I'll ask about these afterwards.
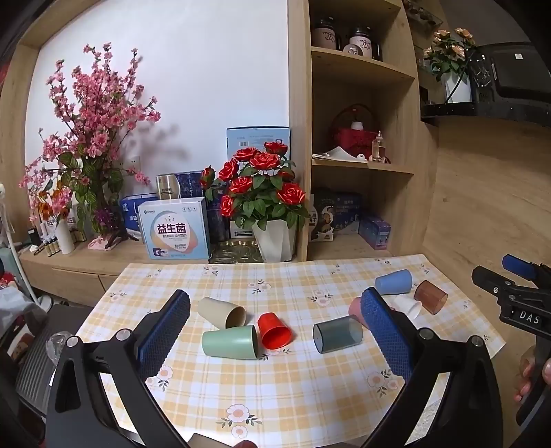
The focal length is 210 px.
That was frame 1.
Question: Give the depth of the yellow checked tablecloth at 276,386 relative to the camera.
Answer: 31.8 centimeters

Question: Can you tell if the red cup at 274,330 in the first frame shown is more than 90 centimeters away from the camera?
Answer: nope

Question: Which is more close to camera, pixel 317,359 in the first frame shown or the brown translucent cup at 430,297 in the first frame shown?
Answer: pixel 317,359 in the first frame shown

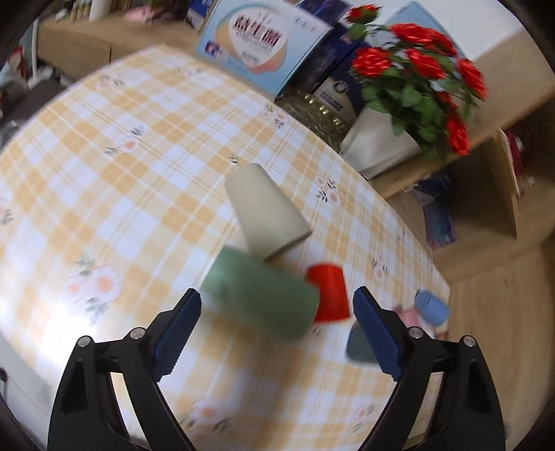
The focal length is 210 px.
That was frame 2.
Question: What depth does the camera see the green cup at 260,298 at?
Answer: 18.3 centimeters

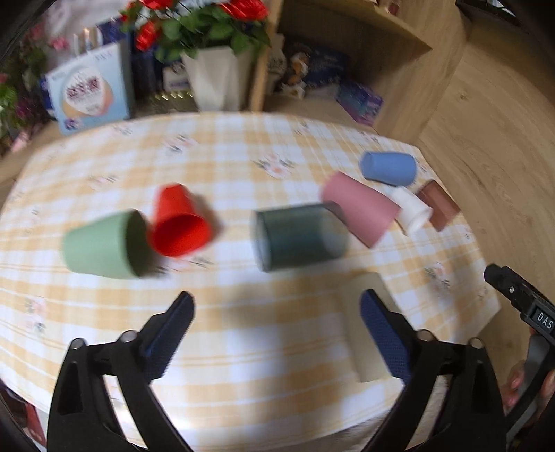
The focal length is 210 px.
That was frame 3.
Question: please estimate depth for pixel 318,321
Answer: 21.8 centimeters

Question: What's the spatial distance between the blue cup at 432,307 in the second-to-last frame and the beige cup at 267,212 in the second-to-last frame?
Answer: 46.5 centimeters

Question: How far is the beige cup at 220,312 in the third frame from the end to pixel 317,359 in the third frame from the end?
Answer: 23.0 centimeters

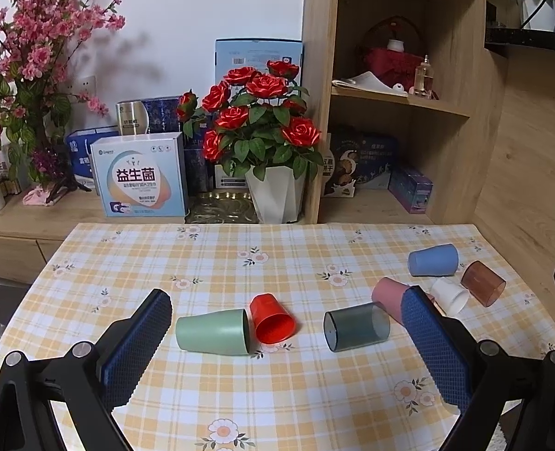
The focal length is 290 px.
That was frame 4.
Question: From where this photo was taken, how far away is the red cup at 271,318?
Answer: 45.7 centimeters

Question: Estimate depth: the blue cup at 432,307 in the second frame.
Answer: 38.7 centimeters

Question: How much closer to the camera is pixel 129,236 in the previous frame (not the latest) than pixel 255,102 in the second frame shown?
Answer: 20.9 centimeters

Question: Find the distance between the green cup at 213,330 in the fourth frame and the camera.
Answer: 38.4 centimeters

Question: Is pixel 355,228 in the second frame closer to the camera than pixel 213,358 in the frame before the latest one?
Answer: nope

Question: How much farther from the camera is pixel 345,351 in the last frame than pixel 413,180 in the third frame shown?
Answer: 6.7 centimeters

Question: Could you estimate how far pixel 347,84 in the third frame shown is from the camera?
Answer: 61.1 centimeters

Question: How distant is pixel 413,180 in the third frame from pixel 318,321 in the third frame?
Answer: 33.5 centimeters

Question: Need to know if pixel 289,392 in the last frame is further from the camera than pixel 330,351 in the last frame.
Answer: nope

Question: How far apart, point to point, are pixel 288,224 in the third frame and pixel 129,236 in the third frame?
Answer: 15.6 centimeters

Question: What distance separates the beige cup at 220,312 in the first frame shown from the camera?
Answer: 42.6 centimeters

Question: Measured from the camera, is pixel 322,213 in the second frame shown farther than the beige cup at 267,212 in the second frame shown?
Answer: yep

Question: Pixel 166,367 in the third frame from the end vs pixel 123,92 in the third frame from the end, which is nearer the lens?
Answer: pixel 166,367 in the third frame from the end

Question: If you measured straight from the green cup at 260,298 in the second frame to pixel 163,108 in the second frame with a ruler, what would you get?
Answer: 31.1 centimeters

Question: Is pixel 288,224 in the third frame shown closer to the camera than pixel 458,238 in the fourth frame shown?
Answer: yep

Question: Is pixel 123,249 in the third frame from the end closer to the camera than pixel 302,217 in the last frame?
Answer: yep

